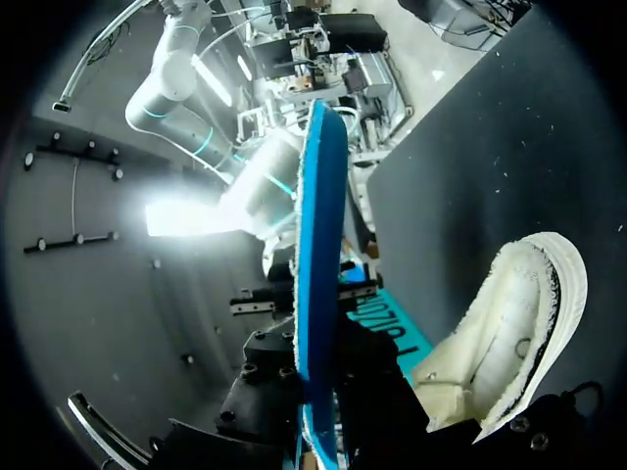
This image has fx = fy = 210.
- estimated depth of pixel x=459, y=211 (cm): 19.1
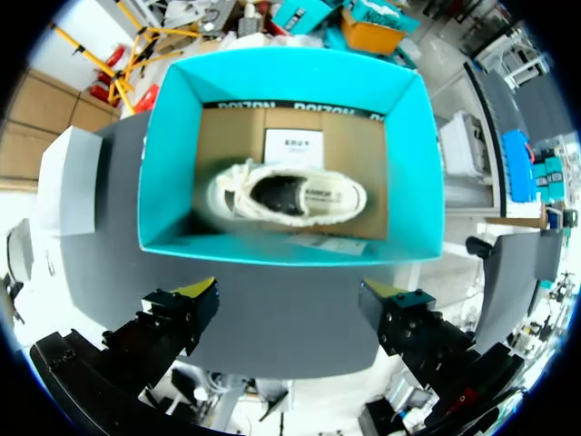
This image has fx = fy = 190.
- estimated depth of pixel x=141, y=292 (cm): 34.9
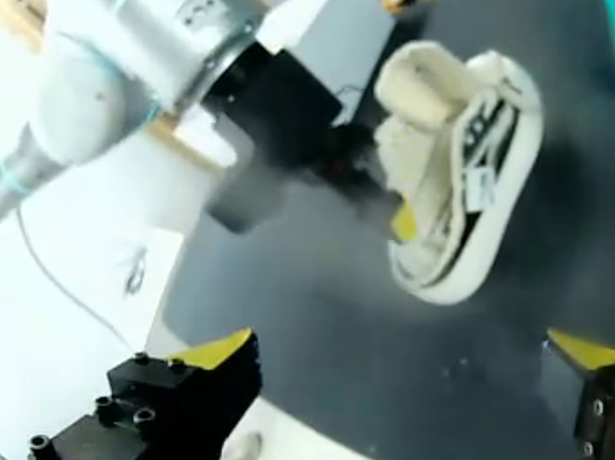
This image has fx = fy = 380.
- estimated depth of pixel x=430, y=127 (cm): 31.1
